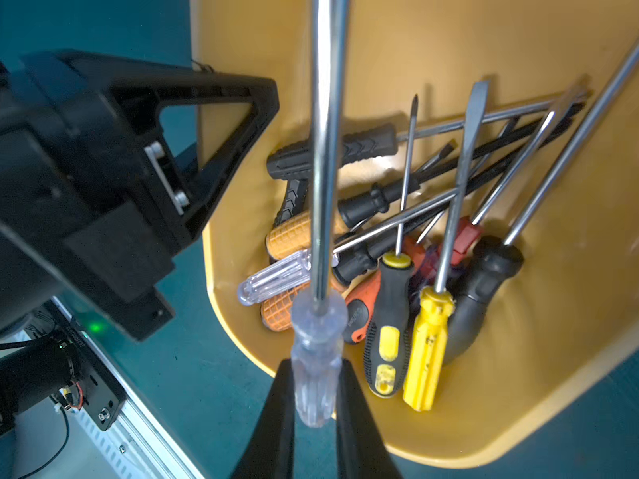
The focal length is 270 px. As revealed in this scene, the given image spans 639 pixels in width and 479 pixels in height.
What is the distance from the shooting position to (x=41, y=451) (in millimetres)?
408

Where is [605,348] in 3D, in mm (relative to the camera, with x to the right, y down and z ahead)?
(94, 34, 96)

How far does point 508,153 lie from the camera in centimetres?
13.1

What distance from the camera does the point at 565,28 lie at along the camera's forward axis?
11.5 centimetres

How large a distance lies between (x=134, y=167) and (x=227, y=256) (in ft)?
0.30

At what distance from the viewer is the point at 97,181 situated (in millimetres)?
66

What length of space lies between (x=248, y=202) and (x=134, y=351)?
0.26 metres

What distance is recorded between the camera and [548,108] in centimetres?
12.0

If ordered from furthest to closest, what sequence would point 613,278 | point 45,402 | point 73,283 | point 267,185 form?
point 45,402 > point 267,185 > point 613,278 > point 73,283

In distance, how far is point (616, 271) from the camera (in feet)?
0.33

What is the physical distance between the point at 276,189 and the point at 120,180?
0.10m

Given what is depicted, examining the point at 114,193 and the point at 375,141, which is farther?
the point at 375,141

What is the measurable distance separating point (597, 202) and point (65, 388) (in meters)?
0.53

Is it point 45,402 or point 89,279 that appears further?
point 45,402

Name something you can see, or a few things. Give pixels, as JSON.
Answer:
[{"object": "clear-handled screwdriver", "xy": [316, 351]}]

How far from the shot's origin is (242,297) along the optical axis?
170mm

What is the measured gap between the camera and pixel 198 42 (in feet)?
0.33

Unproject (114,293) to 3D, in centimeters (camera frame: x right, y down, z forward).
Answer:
(-5.9, 1.4, 7.4)
